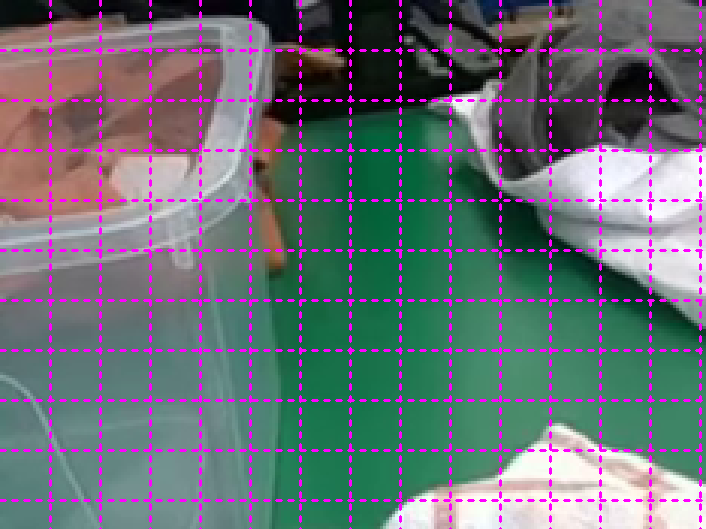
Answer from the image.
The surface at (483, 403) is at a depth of 0.44 metres.
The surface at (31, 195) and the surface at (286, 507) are 0.15 metres apart.
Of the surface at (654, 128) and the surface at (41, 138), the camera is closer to the surface at (41, 138).
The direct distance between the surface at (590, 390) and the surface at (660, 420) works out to 0.03 metres.
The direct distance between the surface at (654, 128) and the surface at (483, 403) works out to 0.20 metres.
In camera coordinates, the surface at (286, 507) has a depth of 0.39 metres.
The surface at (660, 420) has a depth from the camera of 0.41 metres.
